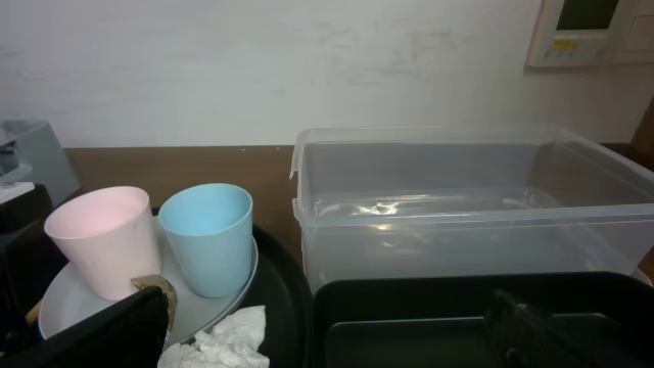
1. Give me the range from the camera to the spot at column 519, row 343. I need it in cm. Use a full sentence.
The spot at column 519, row 343 has a depth from the camera of 7.8 cm.
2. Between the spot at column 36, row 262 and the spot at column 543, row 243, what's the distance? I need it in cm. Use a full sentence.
Measured point to point, the spot at column 36, row 262 and the spot at column 543, row 243 are 50.0 cm apart.
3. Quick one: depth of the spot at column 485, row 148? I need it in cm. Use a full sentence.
The depth of the spot at column 485, row 148 is 42.0 cm.
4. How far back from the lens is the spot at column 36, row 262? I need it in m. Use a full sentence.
In this image, the depth of the spot at column 36, row 262 is roughly 0.357 m.
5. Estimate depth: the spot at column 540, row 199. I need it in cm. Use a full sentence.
From the viewpoint of this photo, the spot at column 540, row 199 is 42.9 cm away.
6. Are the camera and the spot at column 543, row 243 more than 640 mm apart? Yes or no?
no
